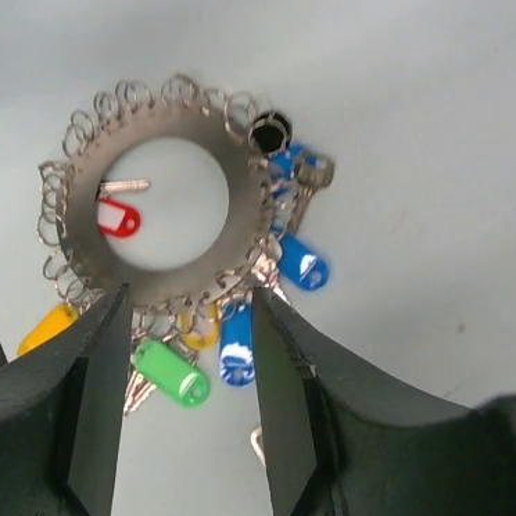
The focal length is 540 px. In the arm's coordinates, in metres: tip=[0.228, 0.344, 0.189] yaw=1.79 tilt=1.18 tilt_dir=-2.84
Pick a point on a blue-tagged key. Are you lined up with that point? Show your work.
Blue-tagged key: pixel (236, 330)
Where the gripper would land if lowered straight down: (252, 347)
Offset right in the picture ~ -0.007 m
Offset up in the picture ~ 0.009 m
Picture right, in the arm's axes = (cos(yaw), sin(yaw)) = (cos(1.79), sin(1.79)) = (-0.217, 0.976)
Picture up, in the arm's axes = (-sin(yaw), cos(yaw)) = (-0.976, -0.217)
Move = offset right * picture right + offset up * picture up = -0.007 * (-0.217, 0.976) + 0.009 * (-0.976, -0.217) = (-0.007, -0.009) m
Goal = tip + move = (0.228, 0.344) + (-0.007, -0.009) = (0.221, 0.335) m
Length of the move = sqrt((-0.007)**2 + (-0.009)**2) = 0.011 m
Lined up (within 0.02 m)? 0.011 < 0.02, so yes
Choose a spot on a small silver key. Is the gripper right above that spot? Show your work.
Small silver key: pixel (316, 169)
Where the gripper would land if lowered straight down: (252, 347)
Offset right in the picture ~ 0.044 m
Offset up in the picture ~ 0.104 m
Picture right, in the arm's axes = (cos(yaw), sin(yaw)) = (cos(1.79), sin(1.79)) = (-0.217, 0.976)
Picture up, in the arm's axes = (-sin(yaw), cos(yaw)) = (-0.976, -0.217)
Move = offset right * picture right + offset up * picture up = 0.044 * (-0.217, 0.976) + 0.104 * (-0.976, -0.217) = (-0.111, 0.020) m
Goal = tip + move = (0.228, 0.344) + (-0.111, 0.020) = (0.117, 0.364) m
Length of the move = sqrt((-0.111)**2 + 0.020**2) = 0.113 m
Lined up (within 0.02 m)? 0.113 >= 0.02, so no
